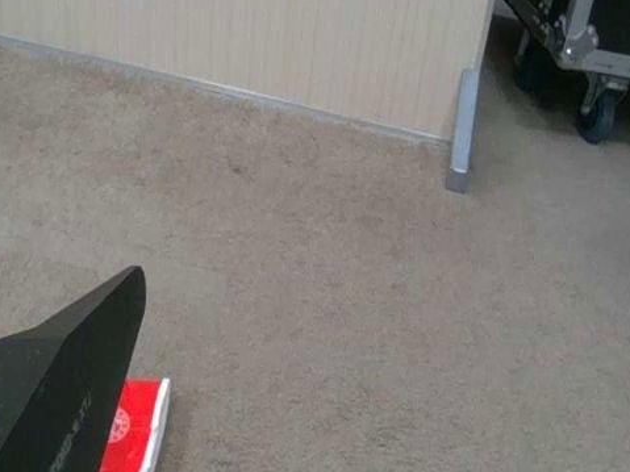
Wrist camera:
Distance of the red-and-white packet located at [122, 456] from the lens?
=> 576 mm
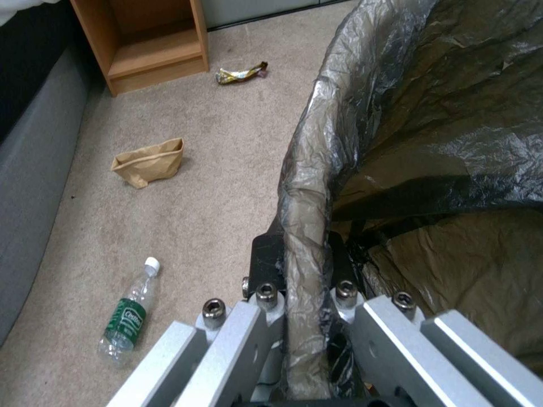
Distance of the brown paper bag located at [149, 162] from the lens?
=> 730 mm
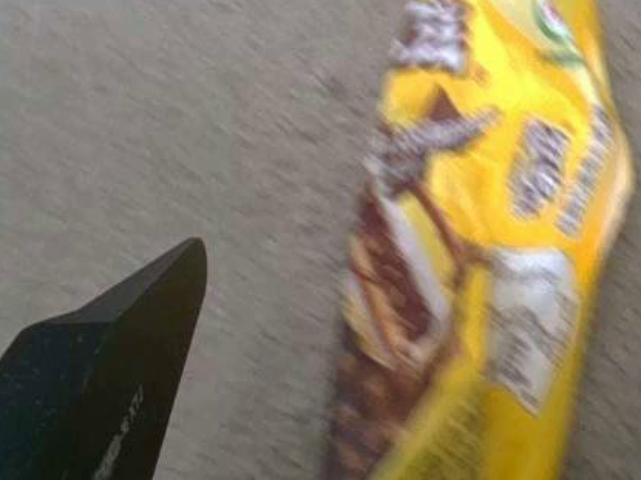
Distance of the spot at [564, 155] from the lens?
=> 195 mm
